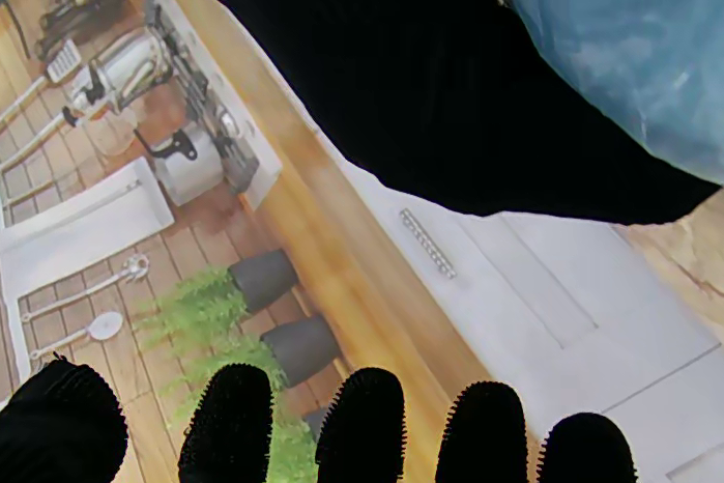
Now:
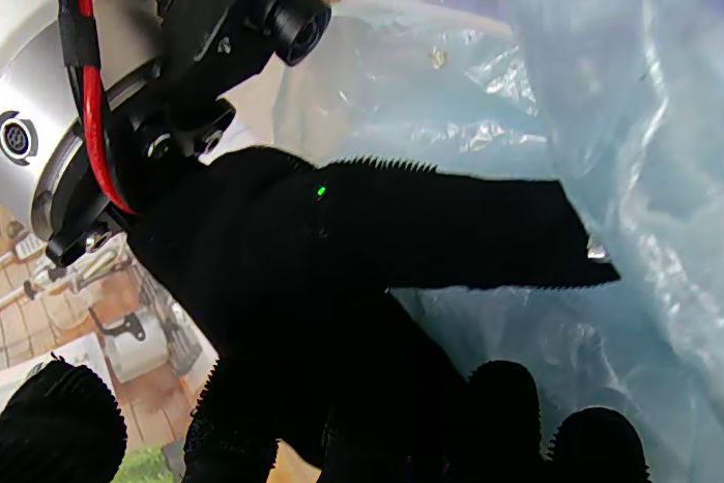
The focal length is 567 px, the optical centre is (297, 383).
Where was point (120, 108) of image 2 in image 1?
out of view
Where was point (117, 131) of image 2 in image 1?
out of view
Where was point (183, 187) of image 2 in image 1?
out of view
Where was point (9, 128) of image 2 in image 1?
out of view
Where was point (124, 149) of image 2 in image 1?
out of view
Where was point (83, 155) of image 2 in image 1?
out of view
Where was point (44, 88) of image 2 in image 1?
out of view
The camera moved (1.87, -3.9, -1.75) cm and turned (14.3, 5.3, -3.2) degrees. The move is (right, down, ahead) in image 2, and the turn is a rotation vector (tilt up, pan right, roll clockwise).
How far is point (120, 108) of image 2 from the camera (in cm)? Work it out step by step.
Same point in image 1: out of view, so can't triangulate
Depth: about 14.9 cm
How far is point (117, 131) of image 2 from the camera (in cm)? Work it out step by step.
Same point in image 1: out of view, so can't triangulate
Depth: about 15.1 cm
